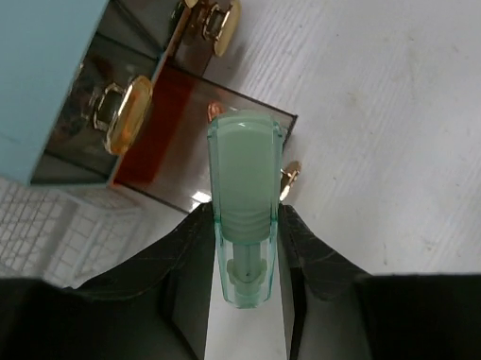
<question>In the camera view, which way is the small green translucent tube from the brass knob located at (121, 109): left or right?</question>
<answer>right</answer>
<question>Compared with 1 cm, is the brass knob narrower? Return a boolean.</question>
<answer>false</answer>
